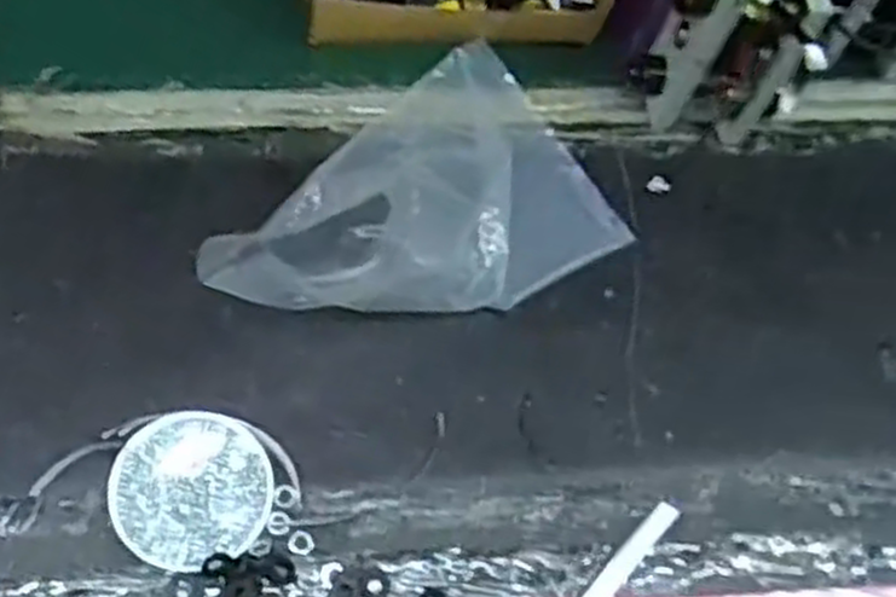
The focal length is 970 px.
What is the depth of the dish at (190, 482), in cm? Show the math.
Opposite edges: (105, 491), (274, 491)
Actual size ≈ 10.5 cm
Size in pixels = 274 - 105 = 169 px
Distance = focal length * actual size / size in pixels = 970 * 10.5 / 169 = 60.3 cm
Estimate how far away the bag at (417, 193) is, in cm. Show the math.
Opposite edges: (202, 284), (498, 59)
Actual size ≈ 26.8 cm
Size in pixels = sqrt((498 - 202)^2 + (284 - 59)^2) = 372 px
Distance = focal length * actual size / size in pixels = 970 * 26.8 / 372 = 69.9 cm
